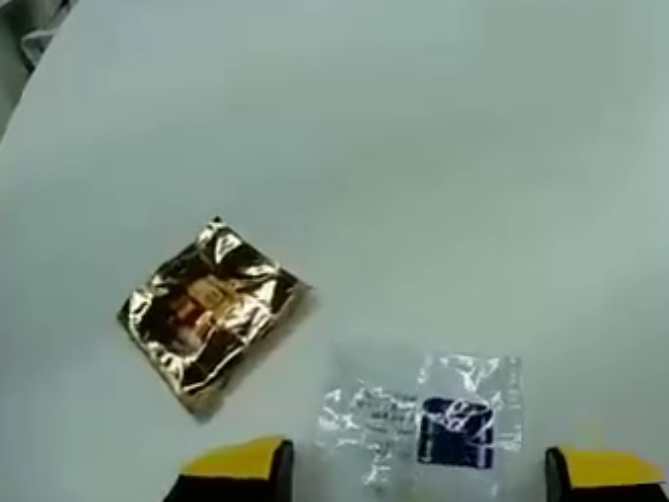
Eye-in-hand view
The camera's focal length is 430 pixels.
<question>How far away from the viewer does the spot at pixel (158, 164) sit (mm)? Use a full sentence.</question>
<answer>The z-distance from the camera to the spot at pixel (158, 164) is 223mm.</answer>
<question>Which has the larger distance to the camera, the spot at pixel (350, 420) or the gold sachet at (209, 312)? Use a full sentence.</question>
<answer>Between the spot at pixel (350, 420) and the gold sachet at (209, 312), the more distant from the lens is the gold sachet at (209, 312).</answer>
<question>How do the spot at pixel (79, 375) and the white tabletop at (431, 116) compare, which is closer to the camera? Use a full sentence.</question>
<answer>Of the spot at pixel (79, 375) and the white tabletop at (431, 116), the one in front from the camera's view is the spot at pixel (79, 375).</answer>
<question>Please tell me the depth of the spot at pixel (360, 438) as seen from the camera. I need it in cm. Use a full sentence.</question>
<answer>From where the picture was taken, the spot at pixel (360, 438) is about 12.5cm away.</answer>
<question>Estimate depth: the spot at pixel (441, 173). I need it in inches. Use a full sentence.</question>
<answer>The z-distance from the camera to the spot at pixel (441, 173) is 7.4in.</answer>
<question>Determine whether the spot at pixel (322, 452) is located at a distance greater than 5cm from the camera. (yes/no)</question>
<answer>yes</answer>
